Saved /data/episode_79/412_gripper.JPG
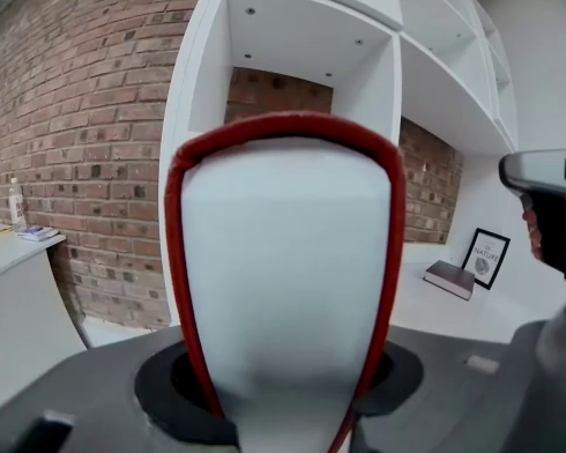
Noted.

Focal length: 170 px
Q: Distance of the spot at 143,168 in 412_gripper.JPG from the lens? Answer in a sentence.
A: The z-distance from the camera to the spot at 143,168 in 412_gripper.JPG is 40.7 cm.
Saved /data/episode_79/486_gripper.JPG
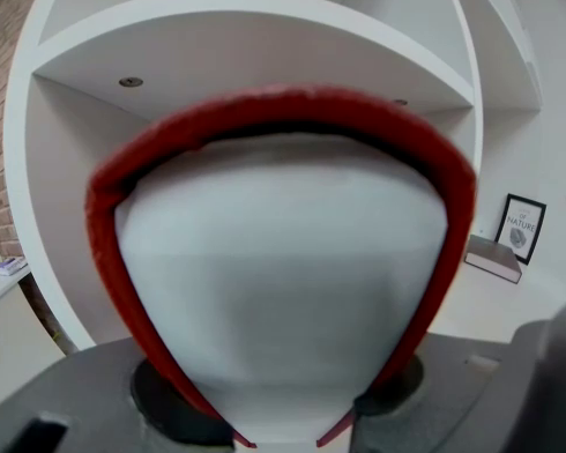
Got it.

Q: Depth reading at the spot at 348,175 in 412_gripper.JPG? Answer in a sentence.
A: Looking through the camera, the spot at 348,175 in 412_gripper.JPG is about 4.2 cm away.
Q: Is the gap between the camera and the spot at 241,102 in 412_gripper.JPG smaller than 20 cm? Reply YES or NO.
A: NO
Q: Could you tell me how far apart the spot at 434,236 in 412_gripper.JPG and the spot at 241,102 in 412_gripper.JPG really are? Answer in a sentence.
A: The straight-line distance between the spot at 434,236 in 412_gripper.JPG and the spot at 241,102 in 412_gripper.JPG is 98.2 cm.
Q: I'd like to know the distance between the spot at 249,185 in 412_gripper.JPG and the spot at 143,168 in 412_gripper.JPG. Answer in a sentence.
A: The spot at 249,185 in 412_gripper.JPG and the spot at 143,168 in 412_gripper.JPG are 56.2 cm apart.
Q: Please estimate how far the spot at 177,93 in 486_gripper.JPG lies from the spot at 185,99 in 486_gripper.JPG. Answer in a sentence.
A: The vector from the spot at 177,93 in 486_gripper.JPG to the spot at 185,99 in 486_gripper.JPG has a length of 2.3 cm.
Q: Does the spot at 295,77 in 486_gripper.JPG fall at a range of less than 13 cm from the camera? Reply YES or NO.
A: NO
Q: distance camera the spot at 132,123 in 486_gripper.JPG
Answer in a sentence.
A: The scene depth at the spot at 132,123 in 486_gripper.JPG is 27.8 cm.
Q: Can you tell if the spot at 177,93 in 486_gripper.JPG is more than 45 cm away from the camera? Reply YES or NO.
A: NO
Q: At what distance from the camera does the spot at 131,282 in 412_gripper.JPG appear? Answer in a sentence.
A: Seen from the camera, the spot at 131,282 in 412_gripper.JPG lies at a depth of 47.6 cm.
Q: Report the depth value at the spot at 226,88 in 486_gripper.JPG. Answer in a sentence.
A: The spot at 226,88 in 486_gripper.JPG lies at roughly 27.6 cm from the camera.
